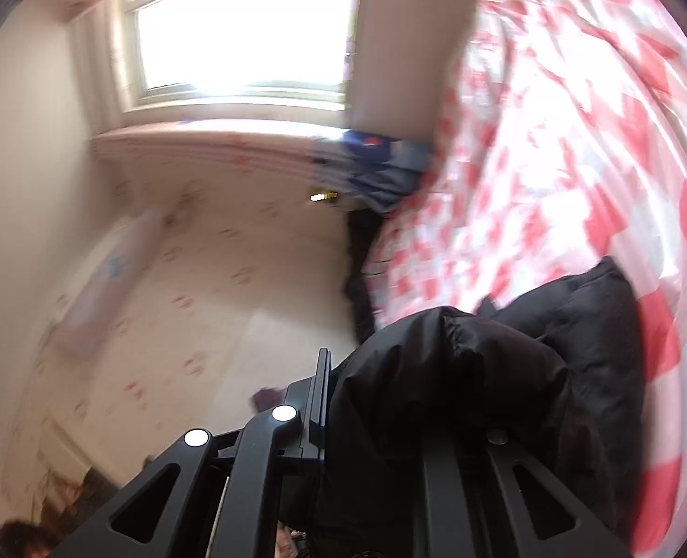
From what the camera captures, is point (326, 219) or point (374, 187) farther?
point (326, 219)

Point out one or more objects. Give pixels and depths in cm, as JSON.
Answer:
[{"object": "jacket", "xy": [458, 392], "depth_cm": 7.9}]

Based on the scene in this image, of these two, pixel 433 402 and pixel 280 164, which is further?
pixel 280 164

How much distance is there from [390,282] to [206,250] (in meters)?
1.170

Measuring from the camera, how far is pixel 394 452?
7.6 centimetres

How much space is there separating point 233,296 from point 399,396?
1468 mm

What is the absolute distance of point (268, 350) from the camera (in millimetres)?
1256

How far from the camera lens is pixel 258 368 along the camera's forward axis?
120.0 centimetres

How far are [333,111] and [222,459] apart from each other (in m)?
1.203

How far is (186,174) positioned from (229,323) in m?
0.988

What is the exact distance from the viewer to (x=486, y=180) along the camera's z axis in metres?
0.562

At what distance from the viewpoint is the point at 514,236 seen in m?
0.407

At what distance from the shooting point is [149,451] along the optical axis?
2.922 feet

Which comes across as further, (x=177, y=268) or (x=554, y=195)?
(x=177, y=268)

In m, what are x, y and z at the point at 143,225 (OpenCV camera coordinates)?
(-1.265, -0.351, 1.467)

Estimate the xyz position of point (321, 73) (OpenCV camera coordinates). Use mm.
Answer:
(-96, -906, 1018)

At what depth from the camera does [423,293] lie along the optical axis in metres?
0.874

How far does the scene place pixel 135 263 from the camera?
4.675 ft
